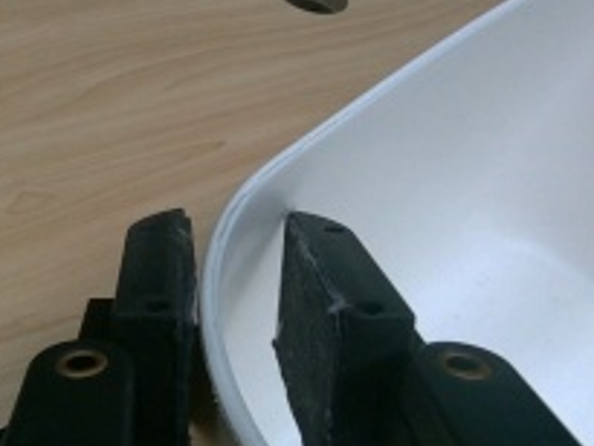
Question: Please compare the surface at x=389, y=36 and the surface at x=128, y=131 and say which is nearer to the camera.
Answer: The surface at x=128, y=131.

Question: Please compare the surface at x=131, y=207 and the surface at x=137, y=44 and say which is nearer to the camera.
Answer: The surface at x=131, y=207.

Question: Please compare the surface at x=79, y=102 and the surface at x=183, y=259 and say which is nearer to the camera.
Answer: The surface at x=183, y=259.

Question: How much distance separates the camera from the surface at x=181, y=192?
Answer: 28.7 cm.

Question: Let me check the distance from the surface at x=79, y=102 to the surface at x=181, y=192.
Answer: 7.7 cm.

